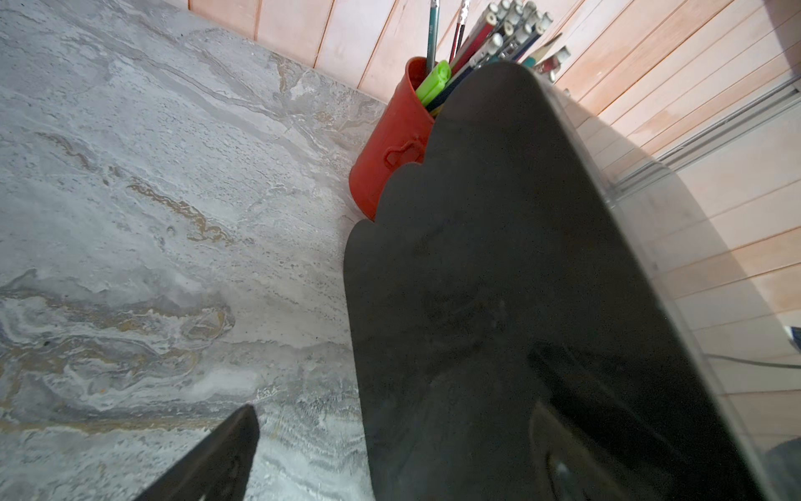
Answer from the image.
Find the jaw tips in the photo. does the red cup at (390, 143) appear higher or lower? higher
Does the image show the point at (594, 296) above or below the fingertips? above
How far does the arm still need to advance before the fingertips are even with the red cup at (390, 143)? 0.183 m
